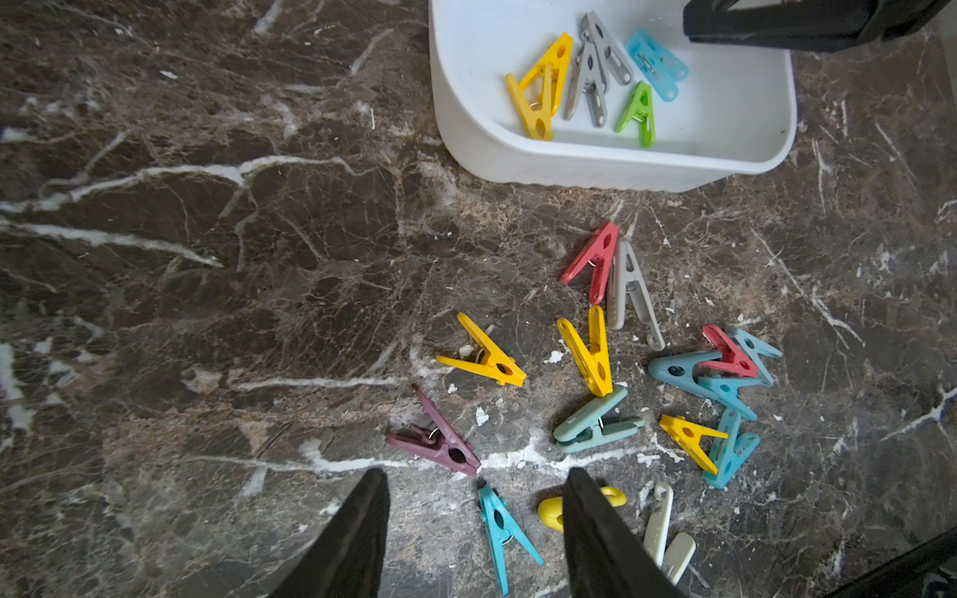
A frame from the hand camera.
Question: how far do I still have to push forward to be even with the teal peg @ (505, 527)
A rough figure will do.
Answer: About 6 cm.

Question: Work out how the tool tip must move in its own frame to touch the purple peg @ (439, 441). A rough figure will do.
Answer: Left 2 cm; down 7 cm; forward 8 cm.

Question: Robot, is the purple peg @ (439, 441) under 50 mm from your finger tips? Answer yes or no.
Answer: No.

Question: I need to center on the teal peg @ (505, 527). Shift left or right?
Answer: Right.

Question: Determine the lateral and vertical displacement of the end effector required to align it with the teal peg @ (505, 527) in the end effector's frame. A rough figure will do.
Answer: Right 2 cm; down 11 cm.

